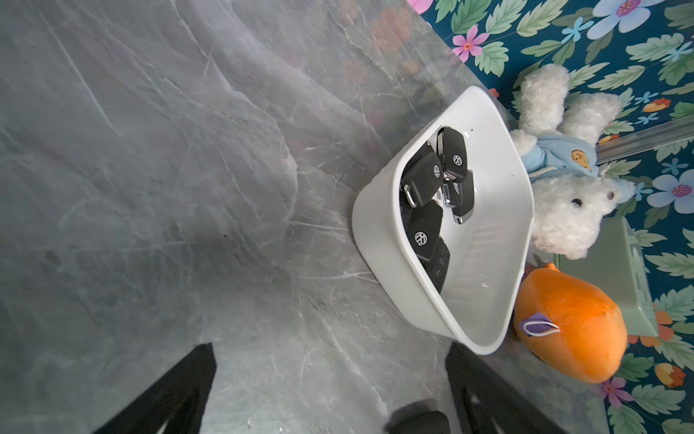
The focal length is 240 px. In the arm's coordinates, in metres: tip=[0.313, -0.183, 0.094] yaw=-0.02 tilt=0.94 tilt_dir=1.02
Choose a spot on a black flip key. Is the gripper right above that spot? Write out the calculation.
Black flip key: at (452, 151)
Going straight down, the gripper lands at: (266, 333)
Error right in the picture: about 0.188 m
Error up in the picture: about 0.171 m
Picture right, in the arm's axes = (cos(yaw), sin(yaw)) = (cos(-0.02), sin(-0.02)) = (1.000, -0.020)
Picture up, in the arm's axes = (-sin(yaw), cos(yaw)) = (0.020, 1.000)
Move = error right * picture right + error up * picture up = 0.188 * (1.000, -0.020) + 0.171 * (0.020, 1.000) = (0.191, 0.167) m
Goal = tip + move = (0.313, -0.183) + (0.191, 0.167) = (0.504, -0.016) m
Distance to move = sqrt(0.191^2 + 0.167^2) = 0.254 m
Lined up (within 0.02 m)? 0.254 >= 0.02, so no
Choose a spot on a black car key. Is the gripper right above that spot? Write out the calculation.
Black car key: at (425, 222)
Going straight down, the gripper lands at: (266, 333)
Error right in the picture: about 0.142 m
Error up in the picture: about 0.088 m
Picture right, in the arm's axes = (cos(yaw), sin(yaw)) = (cos(-0.02), sin(-0.02)) = (1.000, -0.020)
Picture up, in the arm's axes = (-sin(yaw), cos(yaw)) = (0.020, 1.000)
Move = error right * picture right + error up * picture up = 0.142 * (1.000, -0.020) + 0.088 * (0.020, 1.000) = (0.144, 0.085) m
Goal = tip + move = (0.313, -0.183) + (0.144, 0.085) = (0.457, -0.098) m
Distance to move = sqrt(0.144^2 + 0.085^2) = 0.167 m
Lined up (within 0.02 m)? 0.167 >= 0.02, so no
